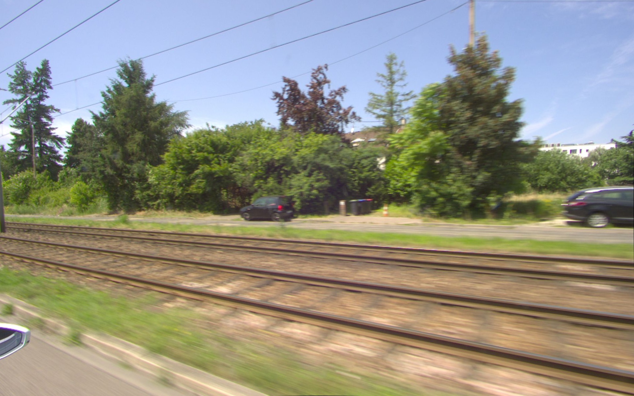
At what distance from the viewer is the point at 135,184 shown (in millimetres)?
32022

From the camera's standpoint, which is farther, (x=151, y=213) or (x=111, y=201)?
(x=111, y=201)

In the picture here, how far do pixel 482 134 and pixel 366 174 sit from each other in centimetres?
973

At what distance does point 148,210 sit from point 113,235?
716 inches

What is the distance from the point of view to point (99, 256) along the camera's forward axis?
28.8ft

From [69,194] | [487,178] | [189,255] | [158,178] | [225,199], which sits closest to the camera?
[189,255]

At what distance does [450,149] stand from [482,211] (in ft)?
13.0

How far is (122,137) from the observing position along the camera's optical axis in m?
30.9

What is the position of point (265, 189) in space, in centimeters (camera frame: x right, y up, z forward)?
(-376, 99, 2355)

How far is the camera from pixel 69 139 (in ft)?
223

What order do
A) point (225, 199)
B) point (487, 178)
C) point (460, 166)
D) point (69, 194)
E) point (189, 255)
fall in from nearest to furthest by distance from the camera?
point (189, 255), point (487, 178), point (460, 166), point (225, 199), point (69, 194)

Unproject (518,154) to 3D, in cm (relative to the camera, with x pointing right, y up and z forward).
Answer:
(955, 226, 1538)

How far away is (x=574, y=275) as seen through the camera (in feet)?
17.5

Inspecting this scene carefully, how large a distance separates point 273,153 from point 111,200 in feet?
71.8

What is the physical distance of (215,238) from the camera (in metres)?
11.8

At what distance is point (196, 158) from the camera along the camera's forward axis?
24479mm

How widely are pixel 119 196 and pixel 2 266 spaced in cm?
2930

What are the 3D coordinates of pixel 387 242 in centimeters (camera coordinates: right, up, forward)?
(205, -108, 947)

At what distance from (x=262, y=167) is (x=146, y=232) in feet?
33.5

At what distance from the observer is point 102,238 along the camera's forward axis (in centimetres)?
1251

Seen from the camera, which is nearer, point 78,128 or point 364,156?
point 364,156

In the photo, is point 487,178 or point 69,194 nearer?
point 487,178

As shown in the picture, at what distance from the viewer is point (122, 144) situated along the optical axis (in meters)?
31.2
